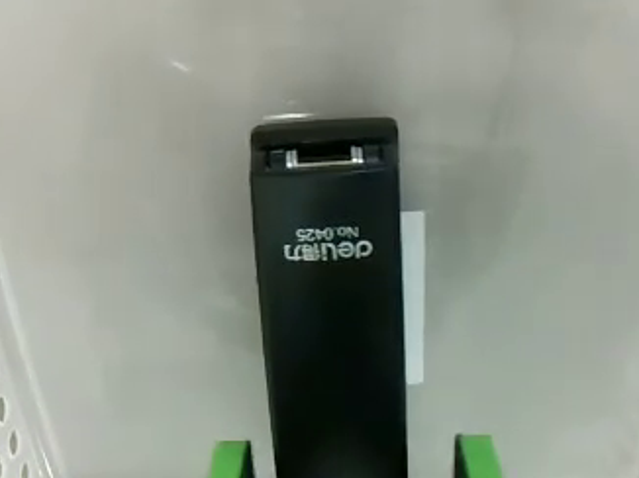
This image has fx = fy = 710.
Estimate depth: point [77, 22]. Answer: 15.0 cm
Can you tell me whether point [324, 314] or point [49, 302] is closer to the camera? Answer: point [324, 314]
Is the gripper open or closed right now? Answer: It's open.
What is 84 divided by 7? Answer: 84 divided by 7 is 12.
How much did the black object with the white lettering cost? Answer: The photo doesn't show what it cost, so I can't tell.
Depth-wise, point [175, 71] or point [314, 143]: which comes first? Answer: point [314, 143]
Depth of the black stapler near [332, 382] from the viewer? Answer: 13.3 cm
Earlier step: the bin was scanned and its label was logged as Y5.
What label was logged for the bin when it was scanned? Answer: Y5
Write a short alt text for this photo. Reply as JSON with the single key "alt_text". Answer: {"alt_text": "A black Deli stapler seen from above on a pale grey surface, with two green gripper tips at the bottom edge."}
